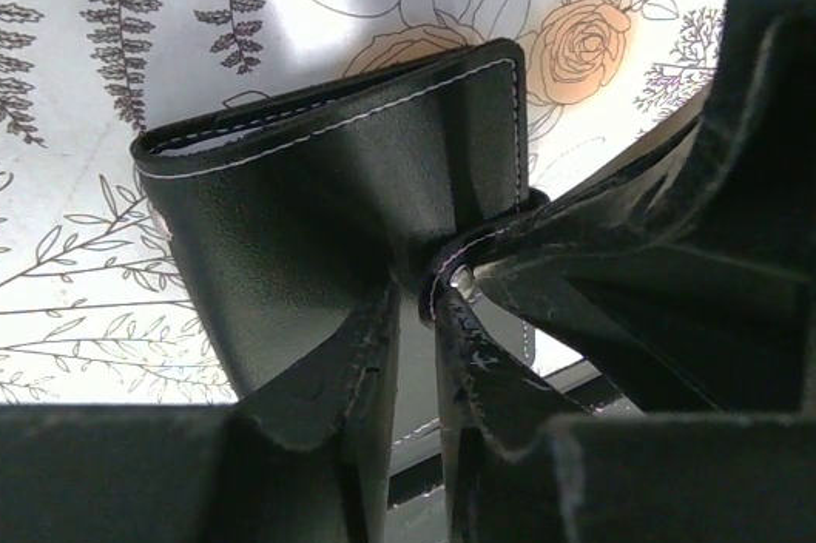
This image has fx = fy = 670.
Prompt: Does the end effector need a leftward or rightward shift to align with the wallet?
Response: left

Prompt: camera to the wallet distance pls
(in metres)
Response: 0.125

